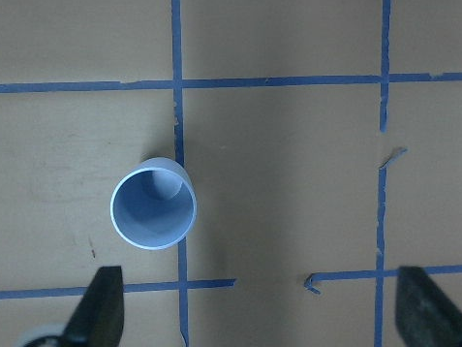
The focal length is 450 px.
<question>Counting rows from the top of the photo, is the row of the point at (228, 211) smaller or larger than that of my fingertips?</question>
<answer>The row number is smaller for the point at (228, 211).</answer>
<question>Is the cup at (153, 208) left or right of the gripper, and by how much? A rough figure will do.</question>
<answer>Approximately 9 cm to the left.</answer>
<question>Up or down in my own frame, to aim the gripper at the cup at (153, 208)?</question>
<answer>Shift down.</answer>
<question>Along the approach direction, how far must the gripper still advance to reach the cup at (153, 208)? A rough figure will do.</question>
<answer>The cup at (153, 208): 33 cm.</answer>
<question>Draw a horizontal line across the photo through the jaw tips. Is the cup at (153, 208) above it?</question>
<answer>Yes.</answer>
